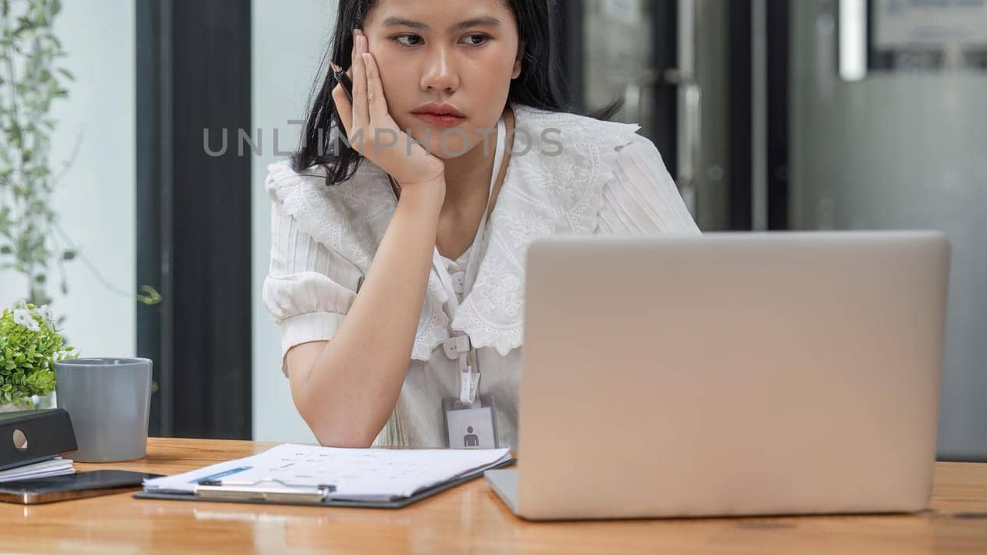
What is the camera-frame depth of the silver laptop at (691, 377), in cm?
246.9
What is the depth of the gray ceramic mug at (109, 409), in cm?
278.4
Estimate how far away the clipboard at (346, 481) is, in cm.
256.2
